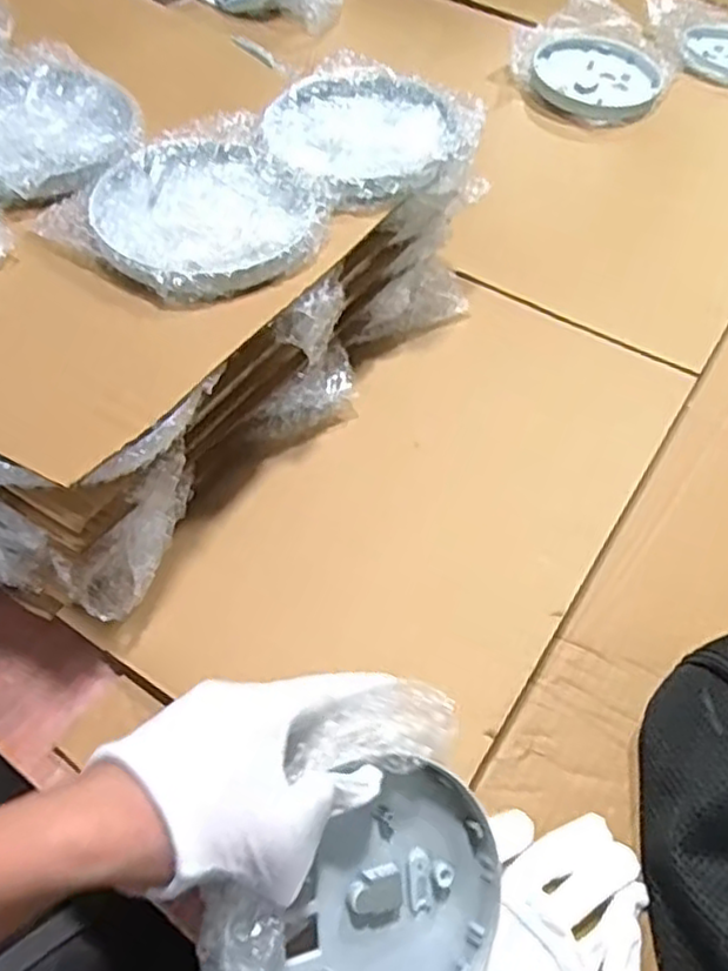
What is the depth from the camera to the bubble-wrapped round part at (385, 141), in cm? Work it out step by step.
Edge pixels: (259, 131), (481, 131)
Real span parallel to the image plane ≈ 15.6 cm
Span in pixels = 481 − 259 = 222 px
Focal length ≈ 760 px
Depth = focal length × real span ÷ span in pixels = 760 × 15.6 ÷ 222 = 53.4 cm
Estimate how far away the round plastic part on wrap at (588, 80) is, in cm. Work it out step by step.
Edge pixels: (530, 63), (661, 94)
Real span parallel to the image plane ≈ 14.4 cm
Span in pixels = √((661 − 530)² + (94 − 63)²) = 135 px
Depth = focal length × real span ÷ span in pixels = 760 × 14.4 ÷ 135 = 81.1 cm
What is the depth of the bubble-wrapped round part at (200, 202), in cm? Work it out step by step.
Edge pixels: (34, 224), (329, 222)
Real span parallel to the image plane ≈ 18.5 cm
Span in pixels = √((329 − 34)² + (224 − 222)²) = 295 px
Depth = focal length × real span ÷ span in pixels = 760 × 18.5 ÷ 295 = 47.7 cm
